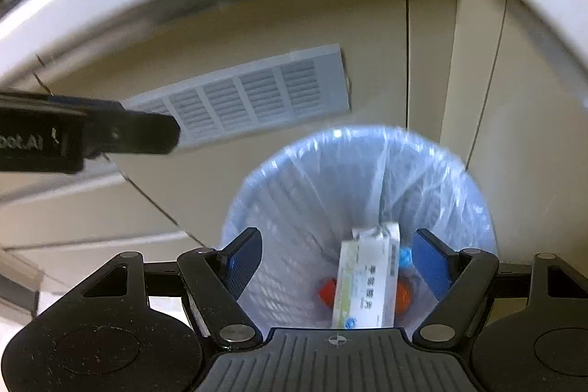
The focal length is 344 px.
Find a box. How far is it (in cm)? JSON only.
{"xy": [368, 282], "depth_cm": 35.3}
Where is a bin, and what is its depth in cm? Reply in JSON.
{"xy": [292, 184], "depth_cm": 34.3}
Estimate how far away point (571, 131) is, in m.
0.145
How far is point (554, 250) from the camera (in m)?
0.177
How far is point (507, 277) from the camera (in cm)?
8.0
